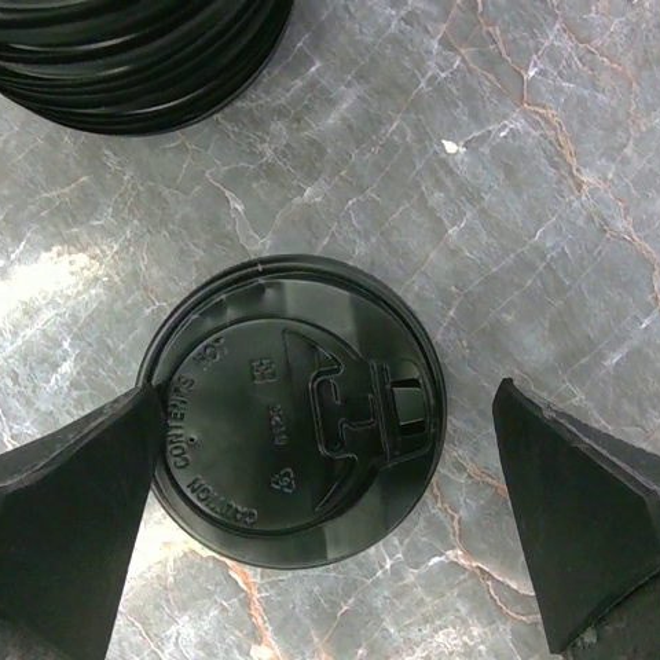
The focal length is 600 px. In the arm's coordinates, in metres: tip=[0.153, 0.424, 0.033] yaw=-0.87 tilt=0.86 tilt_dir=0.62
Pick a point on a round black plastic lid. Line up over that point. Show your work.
Round black plastic lid: at (293, 367)
Where the gripper would land: (325, 396)
Offset right in the image: about -0.008 m
Offset up in the image: about 0.008 m
Image right, in the arm's axes = (cos(yaw), sin(yaw)) = (cos(-0.87), sin(-0.87)) = (0.645, -0.764)
Image up, in the arm's axes = (-sin(yaw), cos(yaw)) = (0.764, 0.645)
Move = offset right * image right + offset up * image up = -0.008 * (0.645, -0.764) + 0.008 * (0.764, 0.645) = (0.001, 0.011) m
New position = tip + move = (0.153, 0.424) + (0.001, 0.011) = (0.154, 0.435) m
Length of the move = sqrt(0.001^2 + 0.011^2) = 0.011 m
Lined up before the move (within 0.02 m)? 0.011 < 0.02, so yes
